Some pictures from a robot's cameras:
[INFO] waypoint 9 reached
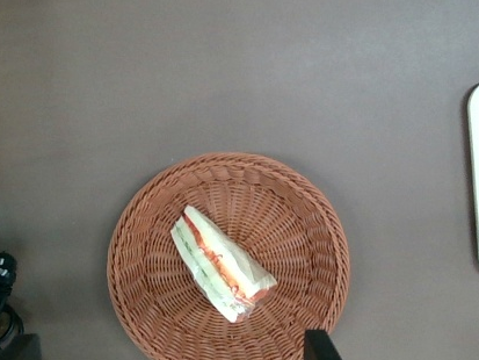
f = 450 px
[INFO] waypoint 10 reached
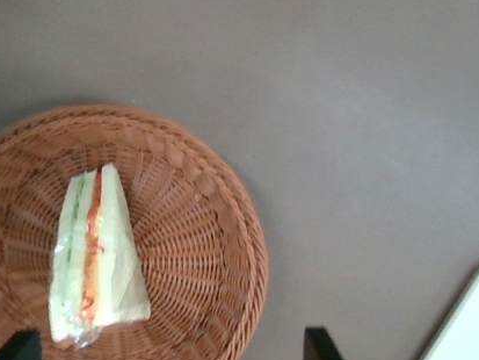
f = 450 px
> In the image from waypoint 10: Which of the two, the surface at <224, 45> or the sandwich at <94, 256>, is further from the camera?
The surface at <224, 45>
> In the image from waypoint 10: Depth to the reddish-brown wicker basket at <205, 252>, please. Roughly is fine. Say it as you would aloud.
Forty-four centimetres
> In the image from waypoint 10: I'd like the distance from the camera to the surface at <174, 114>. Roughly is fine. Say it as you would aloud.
Forty-three centimetres
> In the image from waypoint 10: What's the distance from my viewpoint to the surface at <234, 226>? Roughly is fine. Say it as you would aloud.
Forty-one centimetres
